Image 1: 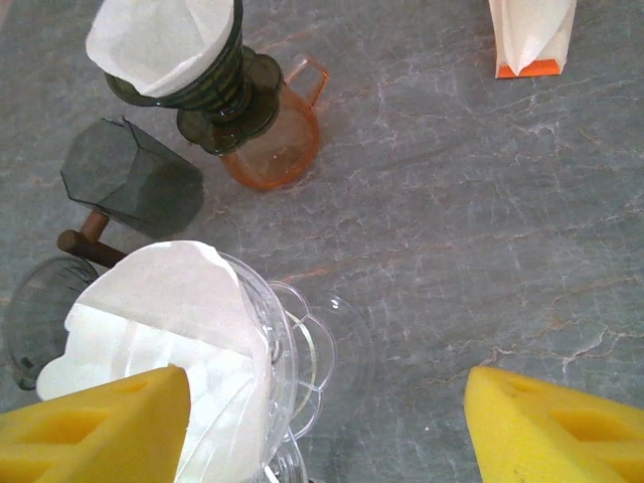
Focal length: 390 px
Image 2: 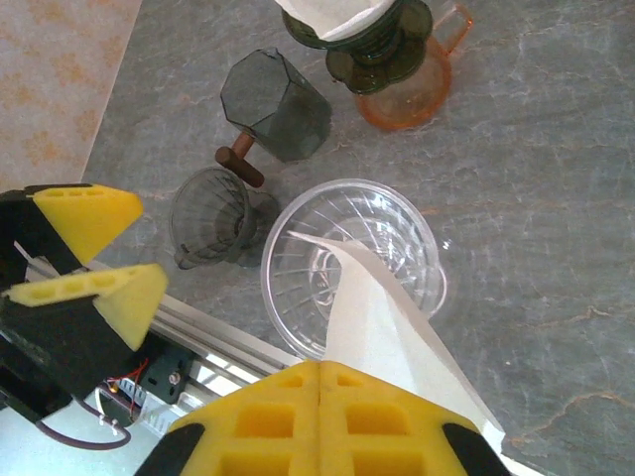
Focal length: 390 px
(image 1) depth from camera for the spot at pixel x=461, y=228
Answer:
approximately 33.3 centimeters
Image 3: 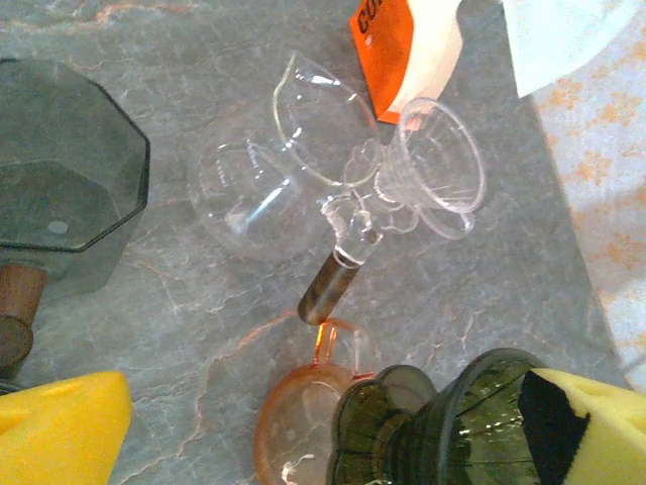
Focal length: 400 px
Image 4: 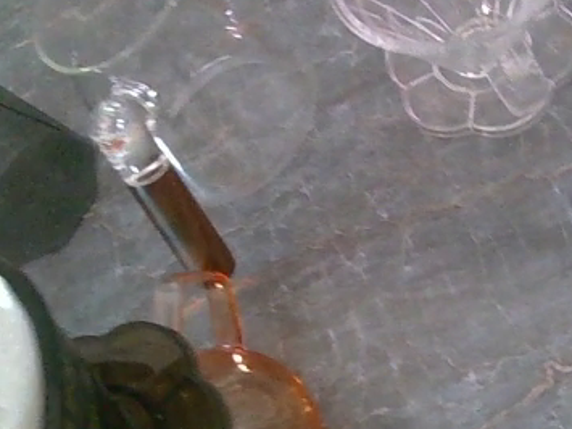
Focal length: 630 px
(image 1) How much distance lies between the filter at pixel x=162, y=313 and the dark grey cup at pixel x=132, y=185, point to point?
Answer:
approximately 19.4 centimeters
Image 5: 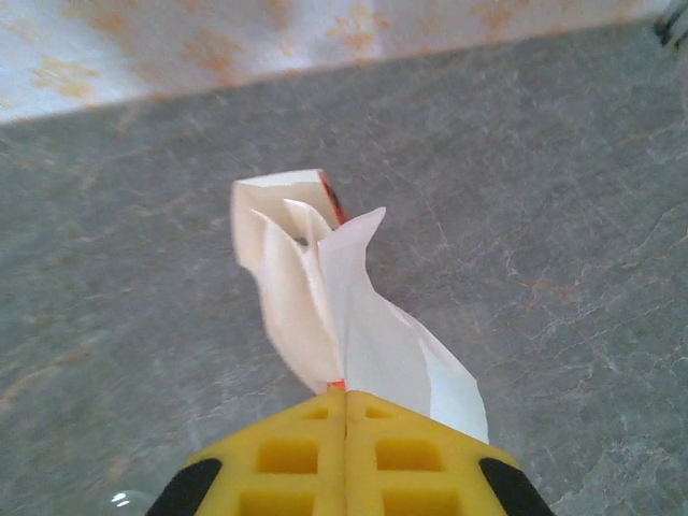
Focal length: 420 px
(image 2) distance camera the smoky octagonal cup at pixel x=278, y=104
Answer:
approximately 37.1 centimeters
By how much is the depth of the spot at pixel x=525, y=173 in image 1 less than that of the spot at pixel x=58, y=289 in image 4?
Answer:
6.0 centimeters
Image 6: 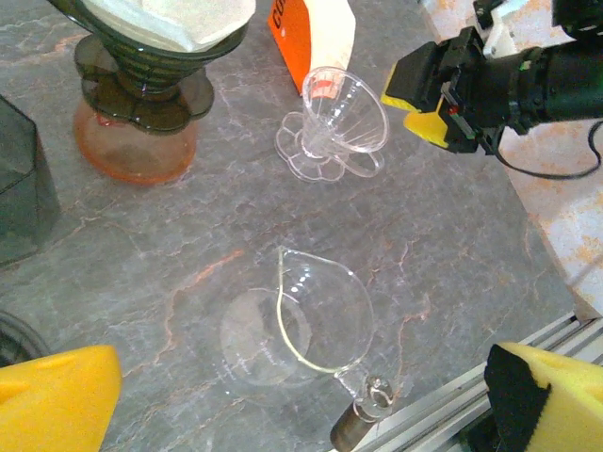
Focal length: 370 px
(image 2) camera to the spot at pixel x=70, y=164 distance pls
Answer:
approximately 69.4 centimeters
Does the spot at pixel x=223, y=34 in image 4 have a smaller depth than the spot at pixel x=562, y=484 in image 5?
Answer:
no
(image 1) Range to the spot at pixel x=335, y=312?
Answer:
approximately 34.5 centimeters
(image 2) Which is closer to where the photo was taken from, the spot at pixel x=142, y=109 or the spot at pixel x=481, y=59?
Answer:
the spot at pixel x=481, y=59
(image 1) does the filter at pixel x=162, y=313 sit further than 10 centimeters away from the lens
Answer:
yes
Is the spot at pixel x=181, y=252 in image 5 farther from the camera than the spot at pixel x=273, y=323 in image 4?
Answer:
yes
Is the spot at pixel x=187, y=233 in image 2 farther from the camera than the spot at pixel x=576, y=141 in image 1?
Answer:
yes
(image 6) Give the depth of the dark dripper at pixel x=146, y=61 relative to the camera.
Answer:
approximately 21.1 centimeters
